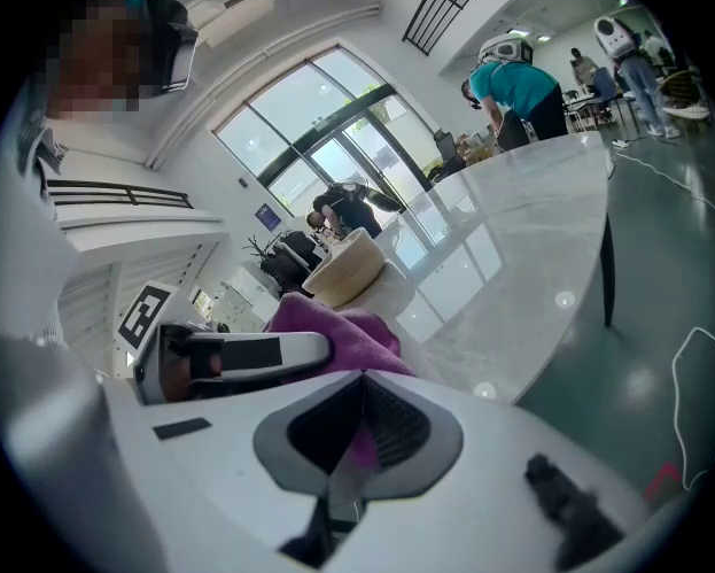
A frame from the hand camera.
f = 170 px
From the surface at <460, 350> to the surface at <305, 213> it is 3.64 meters.
In camera coordinates, the surface at <251, 186> has a depth of 2.69 meters.
When the surface at <297, 234> and the surface at <460, 350> are compared by camera distance, the farther is the surface at <297, 234>.
Looking through the camera, the surface at <422, 326> is about 0.17 meters away.
From the lens, the surface at <305, 213> is about 3.24 meters away.
The depth of the surface at <223, 240> is 2.86 meters.
